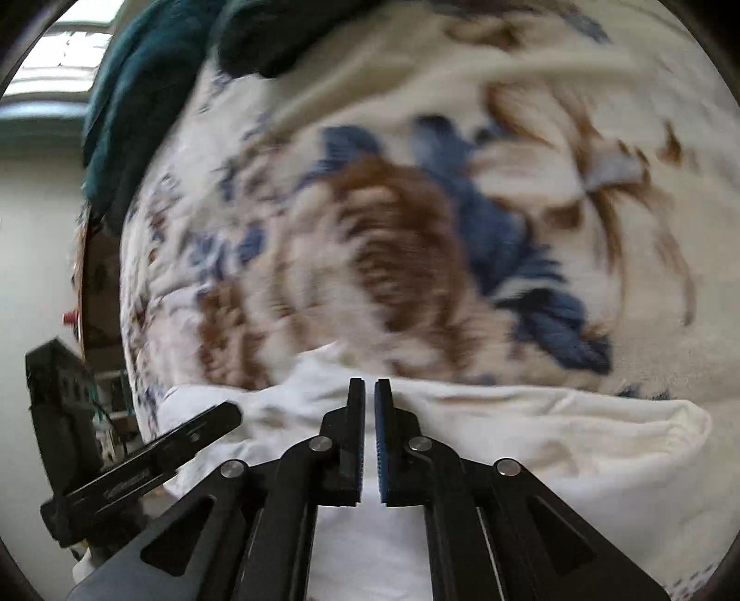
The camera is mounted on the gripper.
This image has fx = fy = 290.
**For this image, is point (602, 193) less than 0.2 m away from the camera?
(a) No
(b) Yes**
(b) Yes

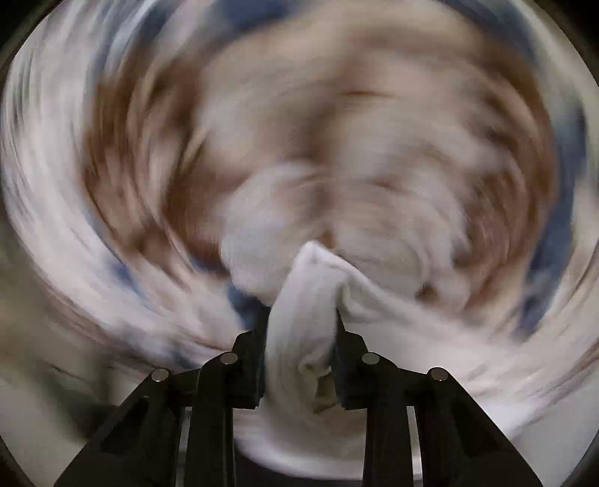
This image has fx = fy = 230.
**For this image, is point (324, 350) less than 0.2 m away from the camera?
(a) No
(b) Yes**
(b) Yes

